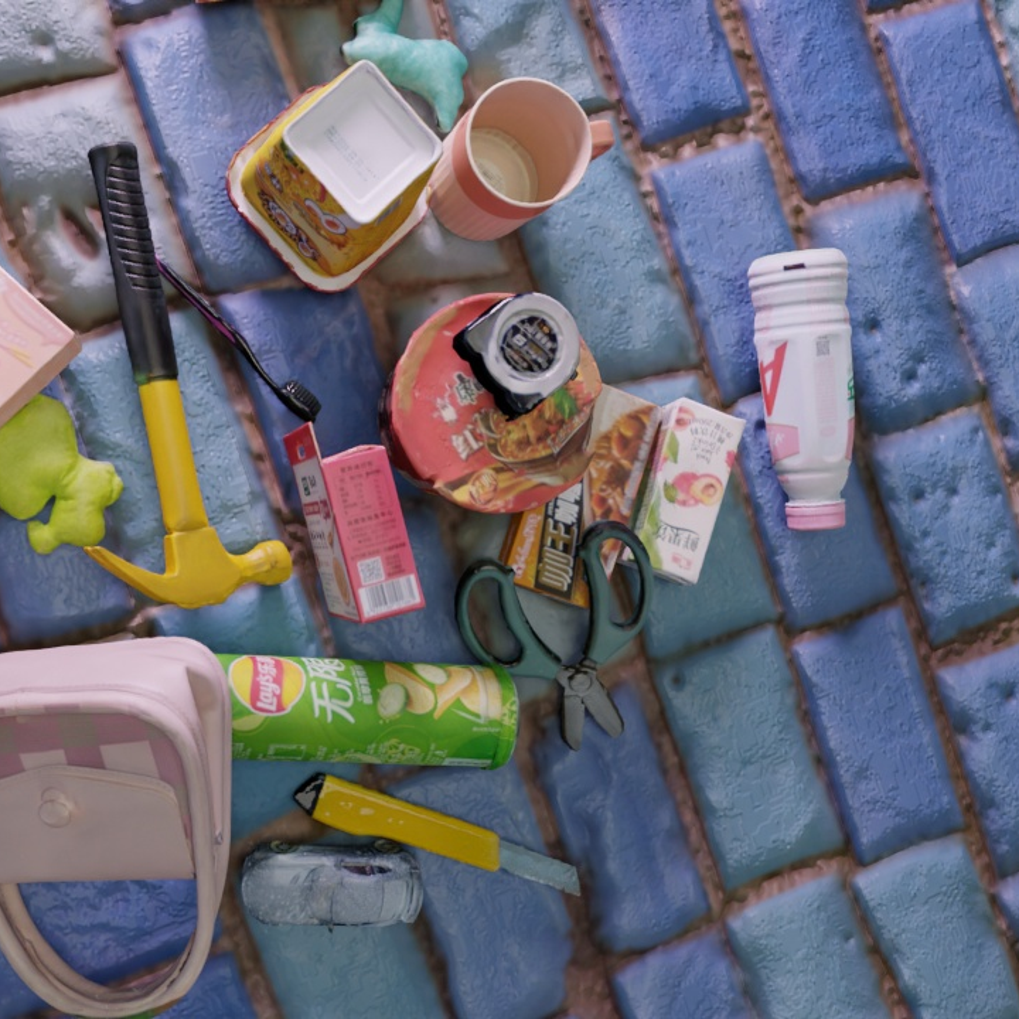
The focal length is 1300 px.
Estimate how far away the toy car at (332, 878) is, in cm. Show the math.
Endpoints: (239, 886), (422, 884)
Real size ≈ 12.1 cm
Size in pixels = sqrt((422 - 239)^2 + (886 - 884)^2) = 183 px
Depth = focal length * real size / size in pixels = 1300 * 12.1 / 183 = 86.0 cm
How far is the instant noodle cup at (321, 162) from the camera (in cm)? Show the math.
Endpoints: (267, 243), (414, 110)
Real size ≈ 12.7 cm
Size in pixels = sqrt((414 - 267)^2 + (243 - 110)^2) = 198 px
Depth = focal length * real size / size in pixels = 1300 * 12.7 / 198 = 83.4 cm
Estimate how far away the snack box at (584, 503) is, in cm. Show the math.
Endpoints: (638, 397), (533, 592)
Real size ≈ 15.5 cm
Size in pixels = sqrt((638 - 533)^2 + (592 - 397)^2) = 221 px
Depth = focal length * real size / size in pixels = 1300 * 15.5 / 221 = 91.2 cm
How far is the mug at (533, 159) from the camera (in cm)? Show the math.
Endpoints: (569, 94), (449, 231)
Real size ≈ 12.1 cm
Size in pixels = sqrt((569 - 449)^2 + (231 - 94)^2) = 182 px
Depth = focal length * real size / size in pixels = 1300 * 12.1 / 182 = 86.4 cm
